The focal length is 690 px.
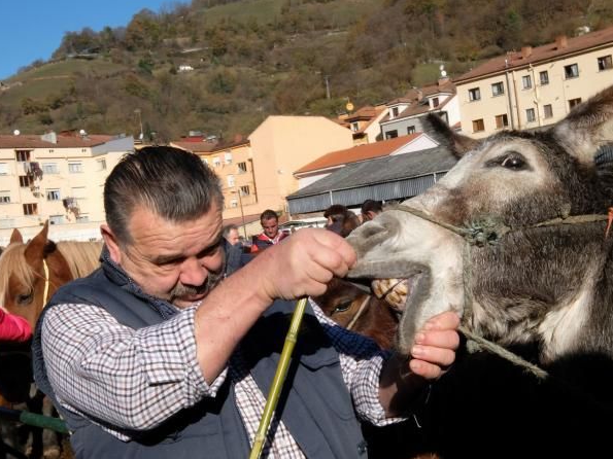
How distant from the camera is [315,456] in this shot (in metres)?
2.01

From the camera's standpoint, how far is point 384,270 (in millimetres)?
2216

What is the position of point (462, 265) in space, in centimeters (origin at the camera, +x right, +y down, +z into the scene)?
(55, 12, 239)

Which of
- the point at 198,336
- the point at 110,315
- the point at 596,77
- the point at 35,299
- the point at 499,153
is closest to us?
the point at 198,336

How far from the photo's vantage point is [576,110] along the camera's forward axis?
2638 mm

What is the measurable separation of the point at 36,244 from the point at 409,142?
47.9 m

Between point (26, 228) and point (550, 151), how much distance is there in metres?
75.5

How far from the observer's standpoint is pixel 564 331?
2.55 metres

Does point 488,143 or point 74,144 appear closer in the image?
point 488,143

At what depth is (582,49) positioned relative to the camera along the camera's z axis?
5382 centimetres

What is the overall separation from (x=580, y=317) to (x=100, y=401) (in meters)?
1.73

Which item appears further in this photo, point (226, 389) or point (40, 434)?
point (40, 434)

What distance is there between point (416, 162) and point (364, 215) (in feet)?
85.3

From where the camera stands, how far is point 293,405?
2.07m

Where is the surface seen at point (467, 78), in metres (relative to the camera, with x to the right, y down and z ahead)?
(14.53, -13.60, 61.93)

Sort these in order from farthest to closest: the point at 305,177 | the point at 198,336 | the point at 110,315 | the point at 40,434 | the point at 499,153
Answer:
the point at 305,177, the point at 40,434, the point at 499,153, the point at 110,315, the point at 198,336

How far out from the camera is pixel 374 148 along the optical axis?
58.2 m

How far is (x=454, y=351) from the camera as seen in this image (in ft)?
6.93

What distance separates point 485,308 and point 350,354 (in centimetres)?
52

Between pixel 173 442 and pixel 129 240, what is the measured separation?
2.01 ft

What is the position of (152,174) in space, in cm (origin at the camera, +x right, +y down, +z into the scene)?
(-45, -16, 208)

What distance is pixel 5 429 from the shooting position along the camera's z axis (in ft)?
27.7

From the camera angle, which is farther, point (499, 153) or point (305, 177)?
point (305, 177)
